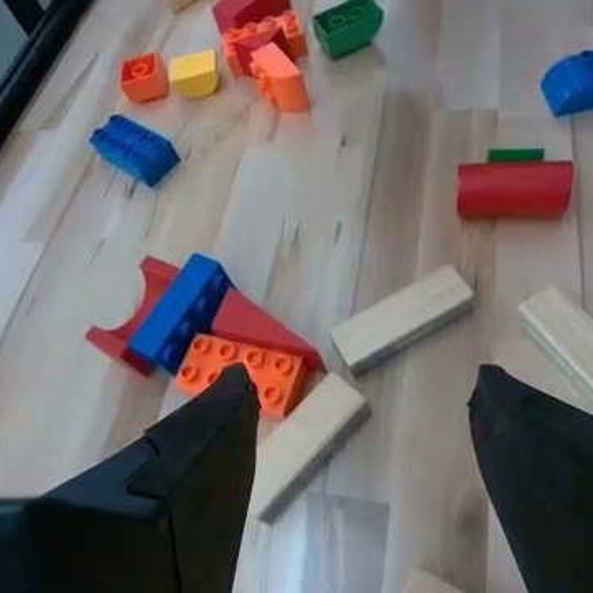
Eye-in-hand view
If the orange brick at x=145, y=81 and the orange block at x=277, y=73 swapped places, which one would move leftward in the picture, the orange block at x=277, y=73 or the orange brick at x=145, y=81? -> the orange block
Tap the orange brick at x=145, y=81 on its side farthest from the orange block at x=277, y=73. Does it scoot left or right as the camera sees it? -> right
